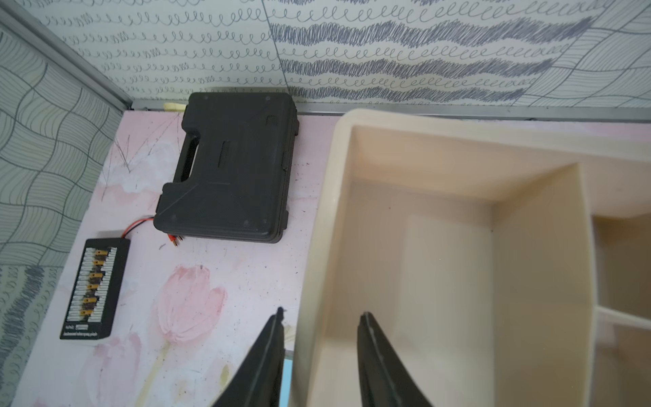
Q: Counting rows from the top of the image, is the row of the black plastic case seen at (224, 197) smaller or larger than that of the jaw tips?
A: The row number is smaller for the black plastic case seen at (224, 197).
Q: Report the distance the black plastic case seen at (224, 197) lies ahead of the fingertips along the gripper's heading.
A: Projected onto the approach axis, the distance from the fingertips to the black plastic case seen at (224, 197) comes to 23.5 cm.
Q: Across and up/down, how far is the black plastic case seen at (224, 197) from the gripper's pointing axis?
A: The alignment correction needed for the black plastic case seen at (224, 197) in the end effector's frame is 14.0 cm to the left and 6.1 cm down.
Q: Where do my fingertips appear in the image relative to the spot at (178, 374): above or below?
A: The fingertips appear above the spot at (178, 374) in the image.
